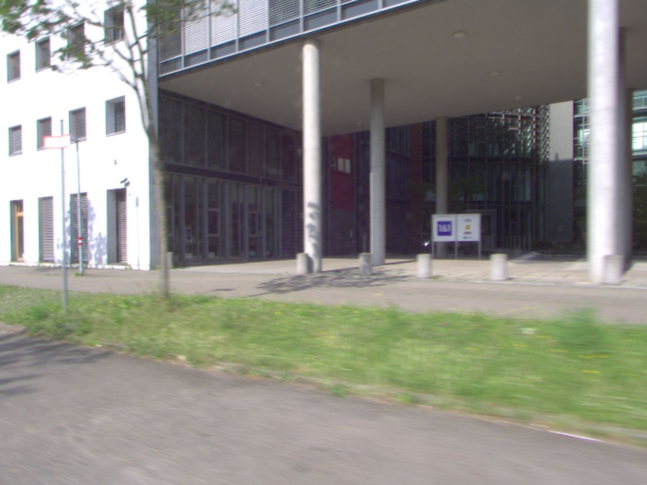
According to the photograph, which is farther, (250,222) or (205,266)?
(250,222)

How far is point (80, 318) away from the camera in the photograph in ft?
25.0

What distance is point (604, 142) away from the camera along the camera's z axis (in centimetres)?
1121

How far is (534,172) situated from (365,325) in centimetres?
3934

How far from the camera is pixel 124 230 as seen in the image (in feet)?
68.0

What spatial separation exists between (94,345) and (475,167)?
40.1 meters

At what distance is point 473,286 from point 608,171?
12.9 feet

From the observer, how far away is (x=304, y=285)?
12.3 meters

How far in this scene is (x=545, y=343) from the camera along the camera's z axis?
18.1ft

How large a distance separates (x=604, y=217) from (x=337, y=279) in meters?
6.52

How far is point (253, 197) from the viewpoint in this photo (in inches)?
1070

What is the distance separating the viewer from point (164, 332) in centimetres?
691

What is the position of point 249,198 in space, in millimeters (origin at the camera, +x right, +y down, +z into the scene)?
(-3687, -2134, 24754)

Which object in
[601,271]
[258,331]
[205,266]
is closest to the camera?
[258,331]

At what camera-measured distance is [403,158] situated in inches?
1577

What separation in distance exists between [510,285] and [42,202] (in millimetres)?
21397

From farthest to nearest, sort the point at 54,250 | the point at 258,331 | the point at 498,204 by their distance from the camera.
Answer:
the point at 498,204
the point at 54,250
the point at 258,331

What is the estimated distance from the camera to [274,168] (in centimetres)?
2655

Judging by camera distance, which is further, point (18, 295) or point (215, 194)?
point (215, 194)

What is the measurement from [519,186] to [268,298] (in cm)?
3629

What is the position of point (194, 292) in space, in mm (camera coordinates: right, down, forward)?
(-2916, 1079, 11139)

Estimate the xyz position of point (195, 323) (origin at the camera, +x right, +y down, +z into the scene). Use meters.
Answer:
(-1.92, 1.16, 7.39)

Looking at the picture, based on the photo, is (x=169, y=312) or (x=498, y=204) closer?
(x=169, y=312)
